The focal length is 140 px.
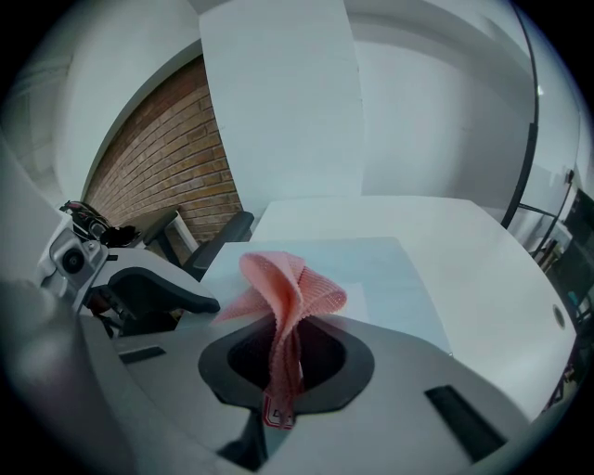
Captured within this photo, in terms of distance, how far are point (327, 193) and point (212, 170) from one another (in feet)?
1.884

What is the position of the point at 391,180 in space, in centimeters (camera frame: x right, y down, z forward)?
(41.6, -25.7, 52.7)

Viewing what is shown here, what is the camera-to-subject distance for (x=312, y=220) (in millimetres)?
339

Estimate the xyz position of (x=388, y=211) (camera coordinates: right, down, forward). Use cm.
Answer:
(24.0, -7.2, 32.7)

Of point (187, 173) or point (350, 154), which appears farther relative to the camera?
point (187, 173)

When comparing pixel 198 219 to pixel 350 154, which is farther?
pixel 198 219

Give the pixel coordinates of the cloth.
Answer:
(290, 291)

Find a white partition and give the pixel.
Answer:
[278, 92]

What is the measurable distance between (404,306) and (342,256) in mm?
80

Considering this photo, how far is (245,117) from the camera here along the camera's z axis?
12.03 inches

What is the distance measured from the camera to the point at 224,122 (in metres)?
0.316

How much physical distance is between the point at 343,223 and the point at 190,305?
308 mm

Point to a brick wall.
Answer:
(158, 167)

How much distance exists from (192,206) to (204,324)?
88.3 centimetres

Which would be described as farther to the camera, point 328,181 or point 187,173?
point 187,173

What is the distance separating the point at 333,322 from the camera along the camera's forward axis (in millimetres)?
83

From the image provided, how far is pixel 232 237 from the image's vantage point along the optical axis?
0.364 m

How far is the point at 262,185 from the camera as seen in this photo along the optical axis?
434 millimetres

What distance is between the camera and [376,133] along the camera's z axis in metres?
0.421

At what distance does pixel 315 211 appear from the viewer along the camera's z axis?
37.1cm
